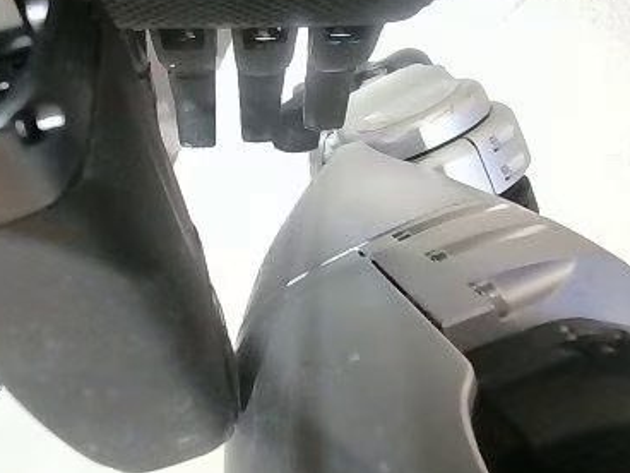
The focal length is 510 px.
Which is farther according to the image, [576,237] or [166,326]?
[576,237]

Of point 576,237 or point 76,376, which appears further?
point 576,237

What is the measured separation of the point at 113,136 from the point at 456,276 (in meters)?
0.063

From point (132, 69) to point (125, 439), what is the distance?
5.8 cm

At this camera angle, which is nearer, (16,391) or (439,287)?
(16,391)

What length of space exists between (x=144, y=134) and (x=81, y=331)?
2.7cm

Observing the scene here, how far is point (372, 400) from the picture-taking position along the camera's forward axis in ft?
0.249

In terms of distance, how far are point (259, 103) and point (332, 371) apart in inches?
3.98

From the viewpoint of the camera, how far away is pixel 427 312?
0.087 metres

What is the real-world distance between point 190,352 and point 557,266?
6.3cm

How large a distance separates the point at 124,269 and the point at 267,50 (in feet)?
0.289

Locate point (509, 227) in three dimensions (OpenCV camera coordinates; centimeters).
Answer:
(3.5, -0.2, 10.4)

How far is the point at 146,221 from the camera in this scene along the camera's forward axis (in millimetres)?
61

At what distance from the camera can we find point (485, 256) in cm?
9.7

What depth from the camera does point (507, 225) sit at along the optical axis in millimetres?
105

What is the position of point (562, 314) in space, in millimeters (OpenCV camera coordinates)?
(37, 12, 87)

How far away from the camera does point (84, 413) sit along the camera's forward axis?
0.241 ft

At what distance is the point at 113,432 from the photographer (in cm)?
7.9

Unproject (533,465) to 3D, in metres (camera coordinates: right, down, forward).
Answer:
(0.025, 0.026, 0.065)

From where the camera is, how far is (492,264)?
0.312 feet

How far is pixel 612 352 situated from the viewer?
0.259 ft
